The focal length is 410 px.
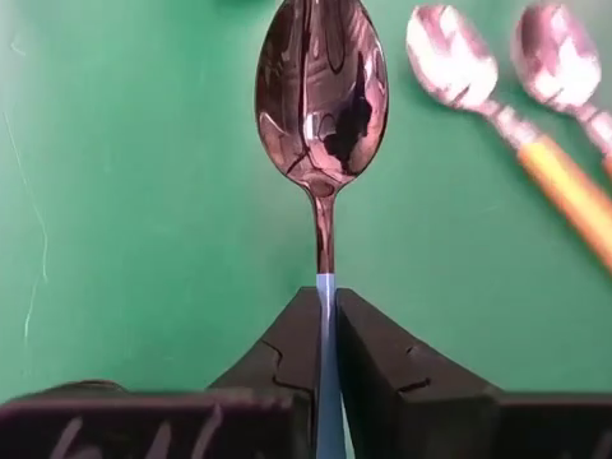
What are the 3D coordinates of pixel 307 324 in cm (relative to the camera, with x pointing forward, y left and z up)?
(8.1, 0.0, -1.9)

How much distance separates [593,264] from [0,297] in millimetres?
237

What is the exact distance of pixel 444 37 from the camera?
8.44 inches

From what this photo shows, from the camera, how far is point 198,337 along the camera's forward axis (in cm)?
14.9

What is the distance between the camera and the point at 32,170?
0.602 feet

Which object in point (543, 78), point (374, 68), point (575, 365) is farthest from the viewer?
point (543, 78)

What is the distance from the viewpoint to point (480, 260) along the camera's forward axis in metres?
0.171

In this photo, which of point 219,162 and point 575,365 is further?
point 219,162

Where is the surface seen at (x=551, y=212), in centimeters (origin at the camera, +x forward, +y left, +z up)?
(18.6, -10.8, 0.7)

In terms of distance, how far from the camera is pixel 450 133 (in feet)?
0.679

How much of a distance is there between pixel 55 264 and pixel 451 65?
0.671 ft

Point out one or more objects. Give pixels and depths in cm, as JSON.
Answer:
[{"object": "green mat", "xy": [70, 191], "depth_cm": 17.9}, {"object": "dark spoon", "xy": [323, 94], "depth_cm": 10.3}]

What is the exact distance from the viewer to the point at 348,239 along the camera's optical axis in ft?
0.569

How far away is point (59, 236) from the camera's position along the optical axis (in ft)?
0.547

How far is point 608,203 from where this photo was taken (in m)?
0.189

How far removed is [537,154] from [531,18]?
0.288ft

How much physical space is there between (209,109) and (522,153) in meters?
0.152

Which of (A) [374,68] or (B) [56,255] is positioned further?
(B) [56,255]
